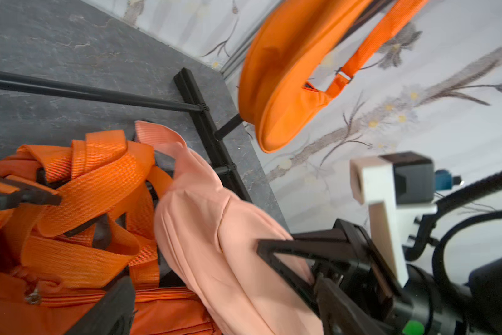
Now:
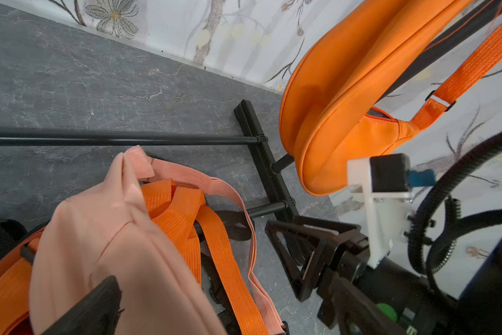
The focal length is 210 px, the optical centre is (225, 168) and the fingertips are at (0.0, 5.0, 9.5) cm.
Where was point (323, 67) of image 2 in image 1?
[283, 31]
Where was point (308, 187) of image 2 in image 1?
[263, 143]
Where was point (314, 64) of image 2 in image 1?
[276, 27]
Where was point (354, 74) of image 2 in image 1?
[308, 39]
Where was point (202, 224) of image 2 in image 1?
[154, 184]
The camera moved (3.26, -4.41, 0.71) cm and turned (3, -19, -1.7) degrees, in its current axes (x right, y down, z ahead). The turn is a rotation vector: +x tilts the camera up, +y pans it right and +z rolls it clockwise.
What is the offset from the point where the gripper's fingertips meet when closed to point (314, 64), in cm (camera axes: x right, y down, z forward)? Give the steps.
Match in image 1: (276, 27)
Lens distortion: small, but non-square pixels can throw off triangulation
Depth by eye ≈ 20.9 cm
Right of the camera ≈ 8.8 cm
Down from the camera ≈ -9.7 cm
Offset = (right, down, depth) - fingertips = (8.8, -9.7, 20.9) - (0.0, 5.0, 9.5) = (8.8, -14.7, 11.4) cm
Would closing now pinch that exact spot? no
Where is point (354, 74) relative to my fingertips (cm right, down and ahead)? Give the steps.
Match in image 1: (308, 39)
Lens distortion: small, but non-square pixels can throw off triangulation
Depth by eye ≈ 18.2 cm
Right of the camera ≈ 11.2 cm
Down from the camera ≈ -7.6 cm
Offset = (right, down, depth) - fingertips = (11.2, -7.6, 18.2) - (0.0, 5.0, 9.5) = (11.2, -12.6, 8.7) cm
Would closing now pinch that exact spot? no
